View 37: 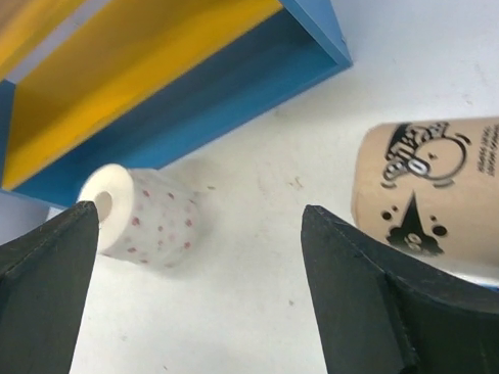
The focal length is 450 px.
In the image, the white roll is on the left.
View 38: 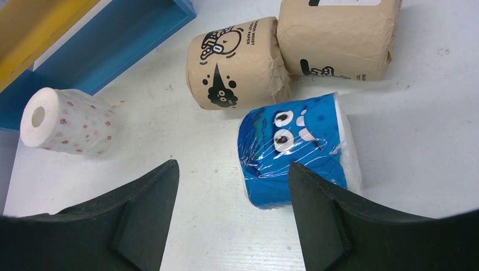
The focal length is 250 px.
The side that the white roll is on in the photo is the left.
